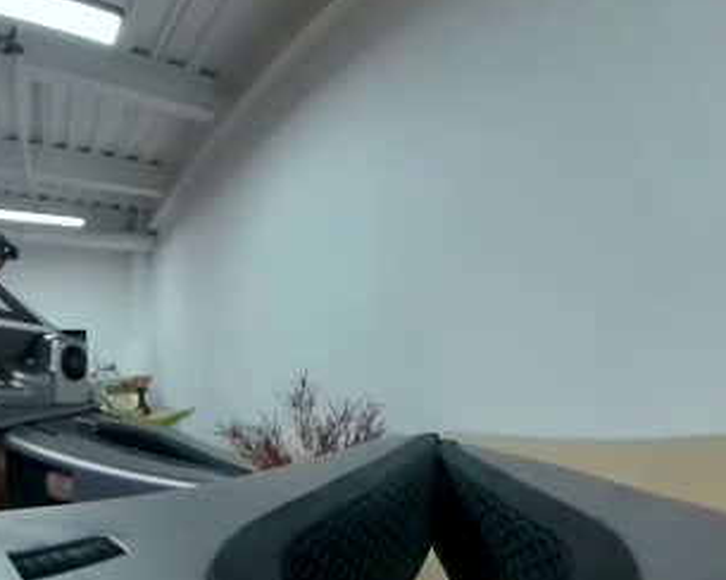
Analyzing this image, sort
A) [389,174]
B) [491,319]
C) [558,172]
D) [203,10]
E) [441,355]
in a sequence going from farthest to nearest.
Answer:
[203,10]
[389,174]
[441,355]
[491,319]
[558,172]

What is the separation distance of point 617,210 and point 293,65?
210.9 centimetres

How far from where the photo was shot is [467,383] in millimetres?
1079

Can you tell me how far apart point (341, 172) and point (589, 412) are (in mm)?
1357

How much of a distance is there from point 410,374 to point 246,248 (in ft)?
5.160

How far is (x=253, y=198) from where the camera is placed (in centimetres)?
234.7

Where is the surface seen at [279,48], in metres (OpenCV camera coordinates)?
(-0.624, -1.589, 2.136)

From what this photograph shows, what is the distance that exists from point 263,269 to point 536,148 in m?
1.740

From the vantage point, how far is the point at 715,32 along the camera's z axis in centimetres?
44.4

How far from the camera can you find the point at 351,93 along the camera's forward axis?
1551 millimetres

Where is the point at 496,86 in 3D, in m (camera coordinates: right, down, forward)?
(0.394, -0.633, 0.950)

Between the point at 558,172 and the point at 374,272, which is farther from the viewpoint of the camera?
the point at 374,272

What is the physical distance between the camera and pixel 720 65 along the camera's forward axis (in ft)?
1.494

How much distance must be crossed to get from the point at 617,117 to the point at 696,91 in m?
0.202

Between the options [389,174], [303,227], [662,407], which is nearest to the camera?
[662,407]

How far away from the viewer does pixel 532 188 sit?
34.63 inches

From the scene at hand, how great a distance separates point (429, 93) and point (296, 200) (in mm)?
974

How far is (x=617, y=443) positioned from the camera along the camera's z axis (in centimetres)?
69.4

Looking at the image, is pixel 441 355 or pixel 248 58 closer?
pixel 441 355

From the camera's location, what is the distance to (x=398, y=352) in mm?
1320

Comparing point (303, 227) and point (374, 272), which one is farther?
point (303, 227)

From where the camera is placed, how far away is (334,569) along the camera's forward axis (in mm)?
68

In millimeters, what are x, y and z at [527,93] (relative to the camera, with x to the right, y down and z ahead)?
(458, -569, 867)
